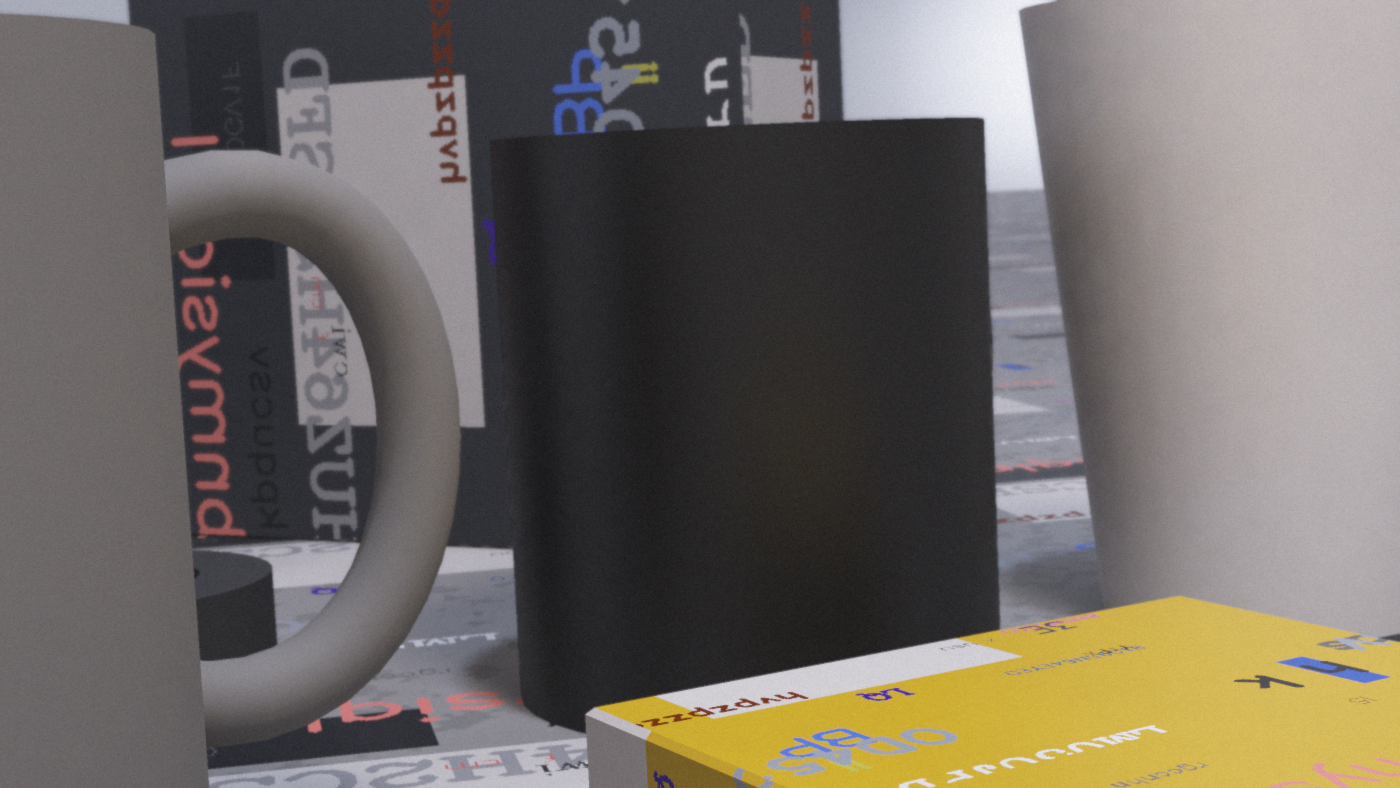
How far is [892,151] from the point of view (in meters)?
0.294

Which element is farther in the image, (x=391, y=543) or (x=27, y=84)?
(x=391, y=543)

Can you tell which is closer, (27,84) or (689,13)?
(27,84)

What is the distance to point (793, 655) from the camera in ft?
0.971

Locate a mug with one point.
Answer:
(122, 432)

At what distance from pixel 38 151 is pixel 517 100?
0.265 metres

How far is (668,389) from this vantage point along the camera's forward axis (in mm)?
293

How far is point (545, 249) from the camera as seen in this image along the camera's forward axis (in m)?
0.303

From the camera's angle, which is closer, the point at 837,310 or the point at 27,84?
the point at 27,84

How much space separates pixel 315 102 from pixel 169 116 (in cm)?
4.2

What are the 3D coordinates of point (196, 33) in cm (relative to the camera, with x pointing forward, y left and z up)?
(48.4, 11.6, 8.3)

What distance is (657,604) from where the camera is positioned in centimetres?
29.8

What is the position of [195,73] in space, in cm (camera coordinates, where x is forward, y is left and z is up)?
(48.5, 11.7, 7.4)

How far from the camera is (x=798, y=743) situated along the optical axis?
8.45 inches

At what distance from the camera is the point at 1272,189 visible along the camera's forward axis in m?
0.327

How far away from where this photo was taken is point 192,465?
1.637 ft

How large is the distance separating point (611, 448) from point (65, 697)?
0.117 m

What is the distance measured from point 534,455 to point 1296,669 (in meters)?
0.120
